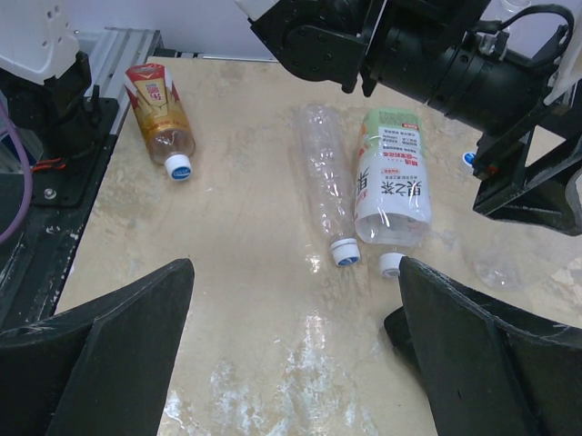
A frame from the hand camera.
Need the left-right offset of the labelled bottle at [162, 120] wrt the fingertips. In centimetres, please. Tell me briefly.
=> 17.1 cm left, approximately.
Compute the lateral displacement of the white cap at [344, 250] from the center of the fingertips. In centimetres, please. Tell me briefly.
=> 5.3 cm right to line up with the white cap at [344, 250].
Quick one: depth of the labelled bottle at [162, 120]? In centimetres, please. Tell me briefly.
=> 45.0 cm from the camera.
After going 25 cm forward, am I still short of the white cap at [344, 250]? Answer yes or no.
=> No
